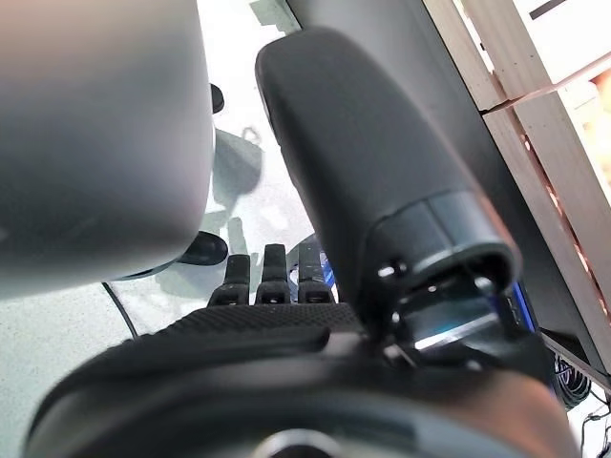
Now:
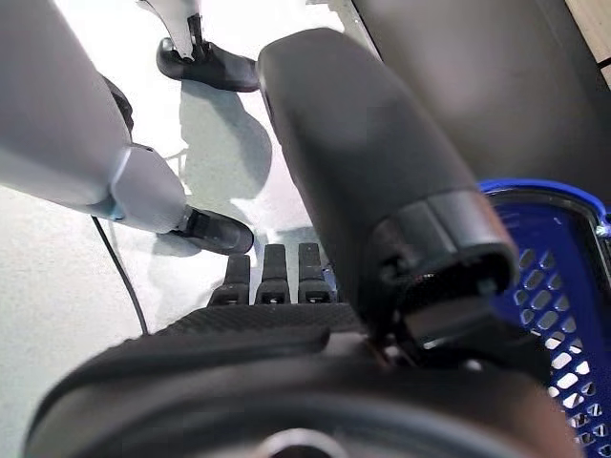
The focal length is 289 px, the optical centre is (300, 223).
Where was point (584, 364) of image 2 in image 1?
hidden
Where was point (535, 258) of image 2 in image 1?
hidden
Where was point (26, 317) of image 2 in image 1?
[25, 342]
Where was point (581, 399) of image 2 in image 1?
hidden
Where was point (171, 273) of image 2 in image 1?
[155, 288]
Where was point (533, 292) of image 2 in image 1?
hidden
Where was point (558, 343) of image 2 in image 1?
hidden
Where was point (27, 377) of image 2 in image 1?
[35, 395]
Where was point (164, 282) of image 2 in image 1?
[150, 297]
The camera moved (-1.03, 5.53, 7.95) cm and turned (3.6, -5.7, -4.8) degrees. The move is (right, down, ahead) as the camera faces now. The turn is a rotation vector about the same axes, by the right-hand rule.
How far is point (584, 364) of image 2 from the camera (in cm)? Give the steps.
In image 1: hidden, so can't triangulate
Estimated depth: about 34.3 cm
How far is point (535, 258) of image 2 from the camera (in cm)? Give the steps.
In image 1: hidden, so can't triangulate
Estimated depth: about 36.2 cm
